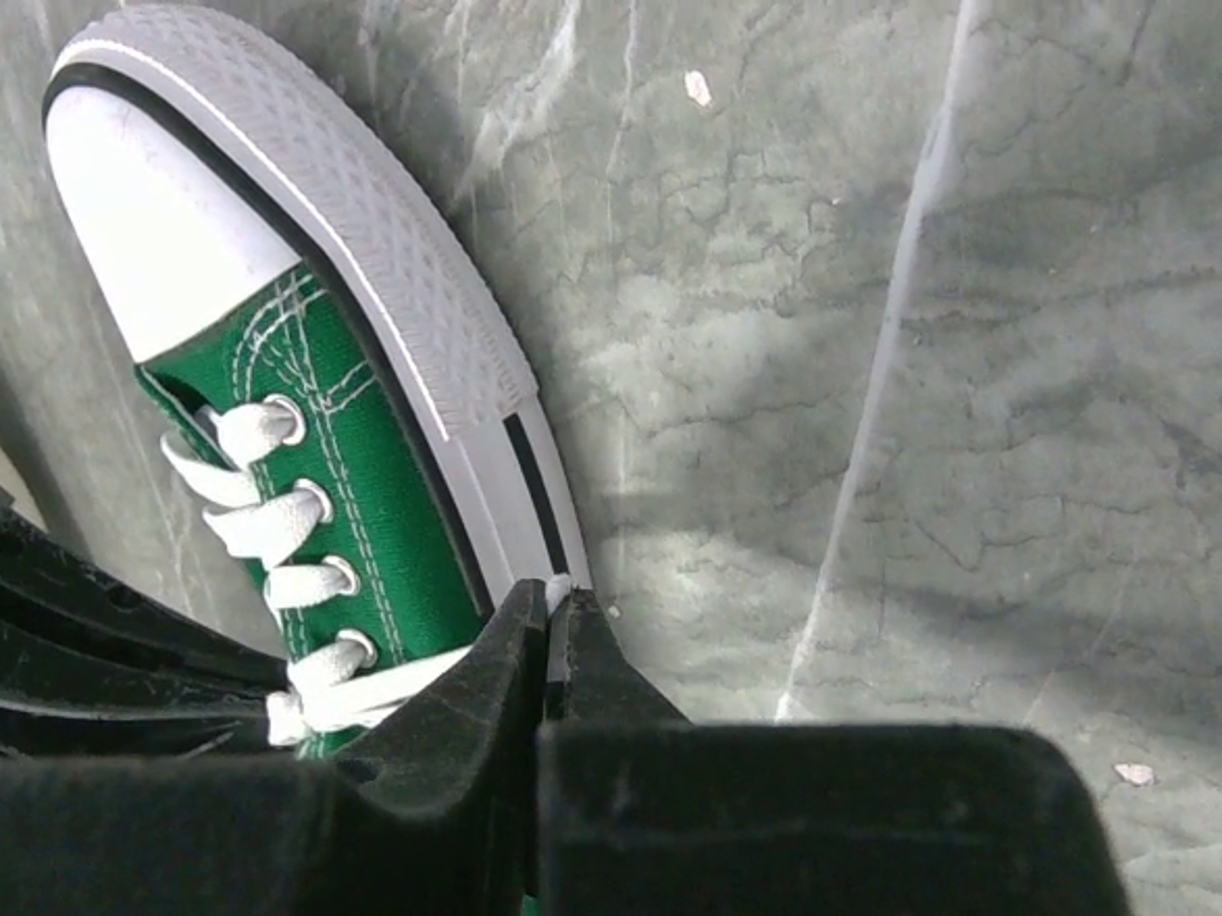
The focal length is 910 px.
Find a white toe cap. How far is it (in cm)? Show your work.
Location: (186, 250)
Opposite edges: (61, 92), (221, 315)
Size in the image = sqrt((221 - 61)**2 + (315 - 92)**2) = 274 px
True size ~ 4.8 cm
Distance = focal length * true size / size in the image = 910 * 4.8 / 274 = 15.9 cm
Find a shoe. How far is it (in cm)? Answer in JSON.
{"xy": [332, 373], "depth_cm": 15.4}
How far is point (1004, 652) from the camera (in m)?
0.125
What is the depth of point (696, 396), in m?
0.144
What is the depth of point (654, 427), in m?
0.154
